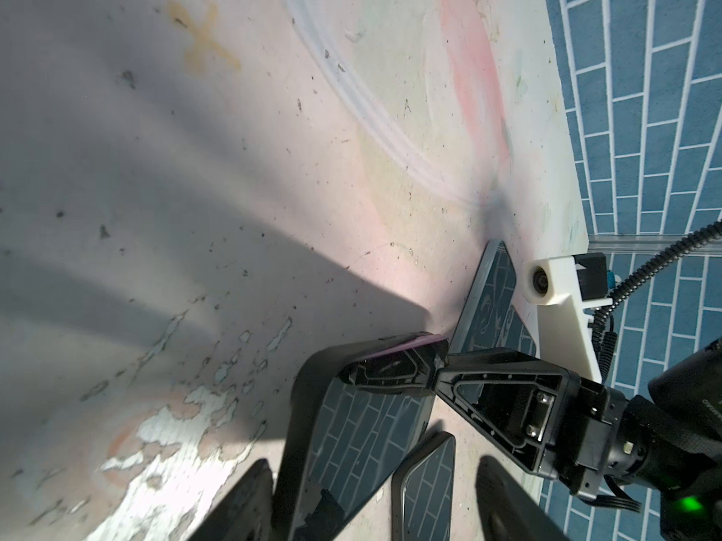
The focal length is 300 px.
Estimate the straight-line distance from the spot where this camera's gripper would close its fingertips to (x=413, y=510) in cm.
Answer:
16.5

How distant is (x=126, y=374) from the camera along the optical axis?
99mm

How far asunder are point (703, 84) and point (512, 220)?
33.8cm

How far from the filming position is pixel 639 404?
0.595 feet

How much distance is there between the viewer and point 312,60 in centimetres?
14.3

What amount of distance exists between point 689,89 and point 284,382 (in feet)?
2.017

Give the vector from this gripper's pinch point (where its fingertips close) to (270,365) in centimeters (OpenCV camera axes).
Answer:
(-4.3, -1.8, 4.4)

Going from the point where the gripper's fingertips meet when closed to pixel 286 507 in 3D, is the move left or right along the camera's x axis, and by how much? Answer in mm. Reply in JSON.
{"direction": "left", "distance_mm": 25}

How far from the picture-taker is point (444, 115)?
0.728 feet

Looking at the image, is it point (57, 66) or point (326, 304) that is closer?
point (57, 66)

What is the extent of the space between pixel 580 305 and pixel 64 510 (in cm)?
25.9

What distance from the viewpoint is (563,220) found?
0.518m

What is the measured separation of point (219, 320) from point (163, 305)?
0.063ft

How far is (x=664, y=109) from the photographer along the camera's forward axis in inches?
17.48

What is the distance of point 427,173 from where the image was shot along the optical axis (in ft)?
0.695

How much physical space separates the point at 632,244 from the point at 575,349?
734 mm

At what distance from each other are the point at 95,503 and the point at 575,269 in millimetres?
253

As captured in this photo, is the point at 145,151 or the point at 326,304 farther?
the point at 326,304

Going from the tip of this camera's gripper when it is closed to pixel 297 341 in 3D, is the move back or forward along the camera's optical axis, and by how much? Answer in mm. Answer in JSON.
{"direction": "forward", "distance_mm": 54}

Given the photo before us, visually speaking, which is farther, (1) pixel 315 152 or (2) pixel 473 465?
(2) pixel 473 465

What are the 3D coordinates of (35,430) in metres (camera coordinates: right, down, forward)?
(-0.090, 0.041, 0.085)

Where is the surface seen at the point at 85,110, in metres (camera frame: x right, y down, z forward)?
(-0.076, -0.041, 0.091)

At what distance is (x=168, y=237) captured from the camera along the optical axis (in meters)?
0.106

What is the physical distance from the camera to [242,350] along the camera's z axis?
0.125 metres

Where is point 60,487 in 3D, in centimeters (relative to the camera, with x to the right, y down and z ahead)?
(-8.8, 5.9, 8.8)

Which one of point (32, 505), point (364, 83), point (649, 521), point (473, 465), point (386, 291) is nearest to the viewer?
point (32, 505)

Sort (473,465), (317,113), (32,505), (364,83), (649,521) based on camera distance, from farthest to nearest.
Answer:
(649,521) > (473,465) > (364,83) > (317,113) > (32,505)
